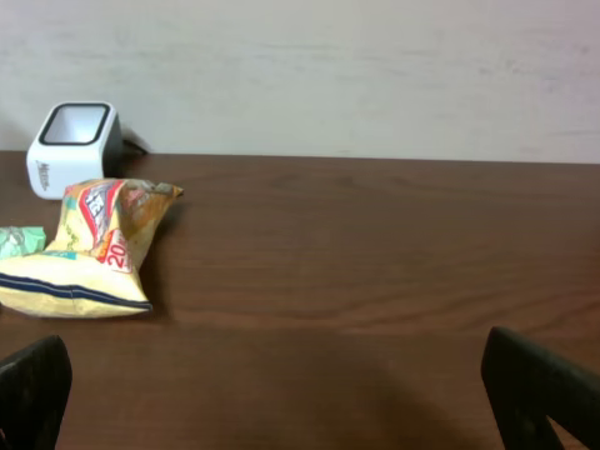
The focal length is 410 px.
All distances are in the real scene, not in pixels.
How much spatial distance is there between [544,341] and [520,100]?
0.396 meters

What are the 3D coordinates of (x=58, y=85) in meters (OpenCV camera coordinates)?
(-0.341, -0.197, 0.543)

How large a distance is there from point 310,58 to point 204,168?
8.18 inches

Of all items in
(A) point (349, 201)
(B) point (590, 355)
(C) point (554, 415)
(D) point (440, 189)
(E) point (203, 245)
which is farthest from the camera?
(D) point (440, 189)

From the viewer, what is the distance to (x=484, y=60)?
0.561m

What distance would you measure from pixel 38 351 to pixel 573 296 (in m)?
0.418

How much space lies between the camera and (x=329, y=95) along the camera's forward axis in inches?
22.57

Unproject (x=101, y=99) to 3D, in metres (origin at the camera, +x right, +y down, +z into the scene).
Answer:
(-0.284, -0.180, 0.557)

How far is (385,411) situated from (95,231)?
0.868ft

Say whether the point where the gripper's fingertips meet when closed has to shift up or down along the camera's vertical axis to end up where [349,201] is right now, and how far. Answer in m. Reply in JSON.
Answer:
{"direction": "up", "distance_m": 0.063}

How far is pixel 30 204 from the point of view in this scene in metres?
0.458

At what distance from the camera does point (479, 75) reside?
0.572m

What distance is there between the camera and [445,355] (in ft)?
1.013

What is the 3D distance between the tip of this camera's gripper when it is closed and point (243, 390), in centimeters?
19.4

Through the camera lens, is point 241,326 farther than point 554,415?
Yes

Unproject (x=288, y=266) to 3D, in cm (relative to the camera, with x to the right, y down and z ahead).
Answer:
(-1.2, 4.0, 38.8)

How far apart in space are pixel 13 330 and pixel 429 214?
430 mm

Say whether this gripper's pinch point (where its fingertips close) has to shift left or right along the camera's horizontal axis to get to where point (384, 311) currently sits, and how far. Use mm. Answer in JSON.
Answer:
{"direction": "right", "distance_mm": 77}

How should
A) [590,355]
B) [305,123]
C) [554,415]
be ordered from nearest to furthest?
[554,415] < [590,355] < [305,123]

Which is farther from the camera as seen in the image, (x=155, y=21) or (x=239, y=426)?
(x=155, y=21)

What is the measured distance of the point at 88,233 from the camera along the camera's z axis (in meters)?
0.336

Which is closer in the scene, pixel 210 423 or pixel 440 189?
pixel 210 423

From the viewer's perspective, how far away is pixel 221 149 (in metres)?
0.607

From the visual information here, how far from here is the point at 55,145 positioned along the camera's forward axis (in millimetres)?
449

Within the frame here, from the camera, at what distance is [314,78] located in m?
0.559

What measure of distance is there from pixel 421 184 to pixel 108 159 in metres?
0.402

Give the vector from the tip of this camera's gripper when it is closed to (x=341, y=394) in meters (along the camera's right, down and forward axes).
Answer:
(0.035, 0.079, 0.179)
